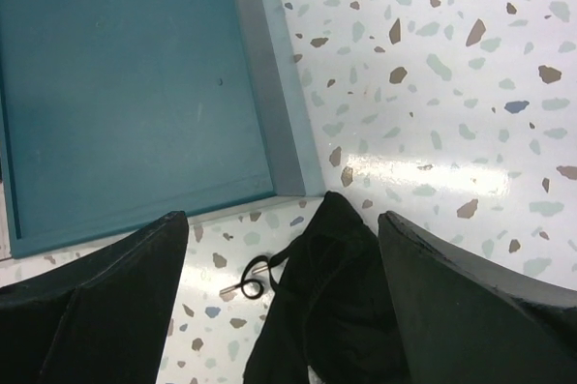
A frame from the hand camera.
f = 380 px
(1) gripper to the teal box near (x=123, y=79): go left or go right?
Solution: left
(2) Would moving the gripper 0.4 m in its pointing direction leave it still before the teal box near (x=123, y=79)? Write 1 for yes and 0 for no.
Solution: 0
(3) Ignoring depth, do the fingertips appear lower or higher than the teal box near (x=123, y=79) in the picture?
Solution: lower
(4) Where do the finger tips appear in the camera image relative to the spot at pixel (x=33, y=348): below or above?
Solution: above
